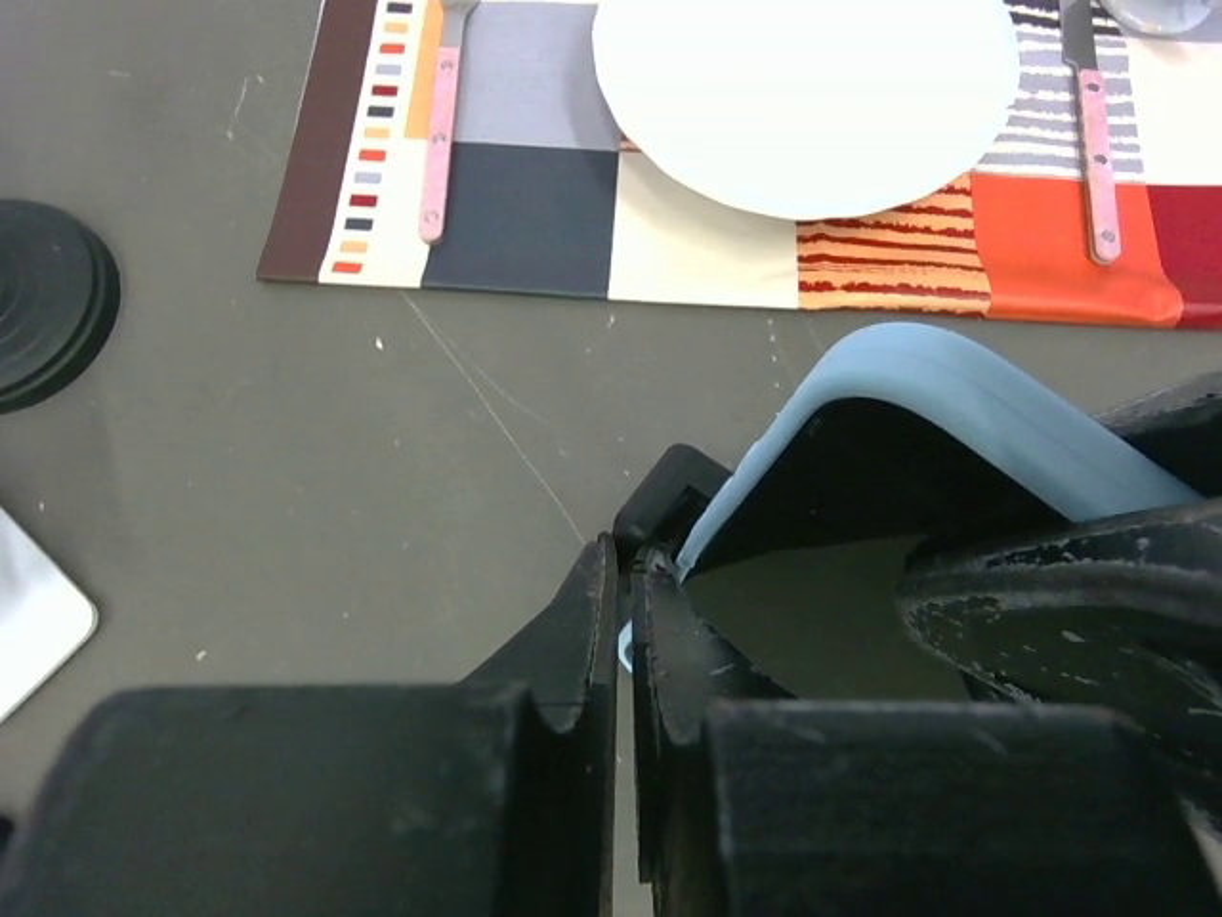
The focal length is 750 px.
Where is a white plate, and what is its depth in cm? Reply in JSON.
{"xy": [795, 109], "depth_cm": 37.7}
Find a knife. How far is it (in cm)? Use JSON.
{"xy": [1079, 56], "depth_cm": 40.6}
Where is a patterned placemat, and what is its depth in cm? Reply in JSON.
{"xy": [562, 211], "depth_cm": 38.1}
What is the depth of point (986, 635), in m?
0.086
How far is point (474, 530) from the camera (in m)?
0.336
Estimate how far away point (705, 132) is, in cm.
36.5
